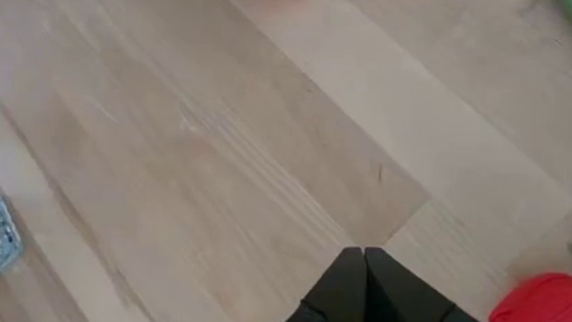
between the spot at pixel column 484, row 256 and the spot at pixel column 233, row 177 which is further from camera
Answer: The spot at pixel column 233, row 177
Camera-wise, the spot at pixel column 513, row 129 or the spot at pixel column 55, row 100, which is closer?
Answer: The spot at pixel column 513, row 129
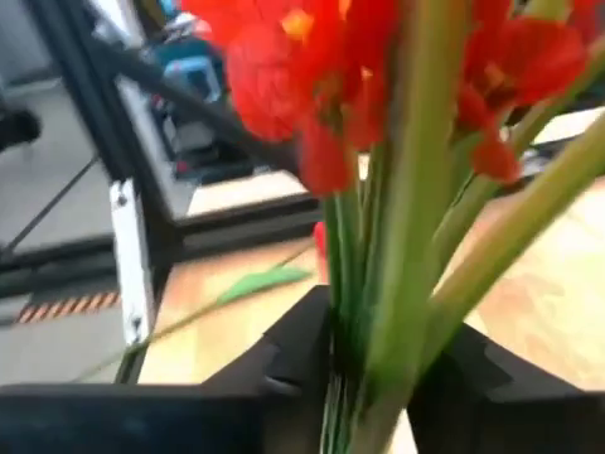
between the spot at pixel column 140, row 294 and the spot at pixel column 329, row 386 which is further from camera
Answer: The spot at pixel column 140, row 294
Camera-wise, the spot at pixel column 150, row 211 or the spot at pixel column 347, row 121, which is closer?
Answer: The spot at pixel column 347, row 121
